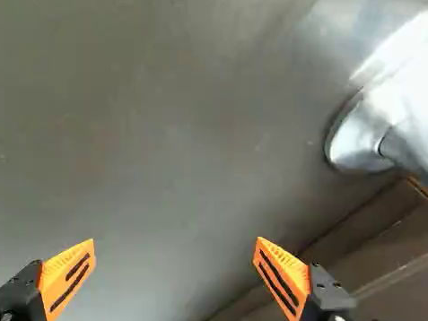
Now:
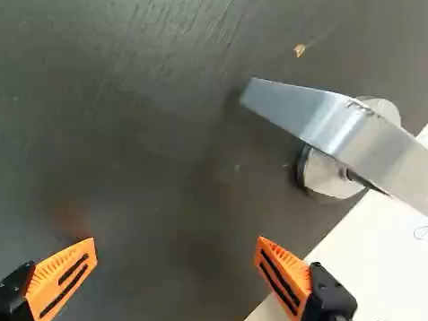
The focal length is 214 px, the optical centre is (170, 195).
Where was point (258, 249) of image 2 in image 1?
on the gripper
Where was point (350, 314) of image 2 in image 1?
on the gripper
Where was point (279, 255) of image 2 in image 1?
on the gripper
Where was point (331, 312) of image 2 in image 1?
on the gripper
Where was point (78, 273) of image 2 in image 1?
on the gripper
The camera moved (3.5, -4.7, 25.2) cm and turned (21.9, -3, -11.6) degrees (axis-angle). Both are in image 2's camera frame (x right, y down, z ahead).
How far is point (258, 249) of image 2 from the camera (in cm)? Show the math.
Same point in image 1: it moves with the camera, so can't triangulate
Estimated depth ≈ 17.6 cm
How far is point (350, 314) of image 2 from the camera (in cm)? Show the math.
Same point in image 1: it moves with the camera, so can't triangulate
Estimated depth ≈ 10.6 cm
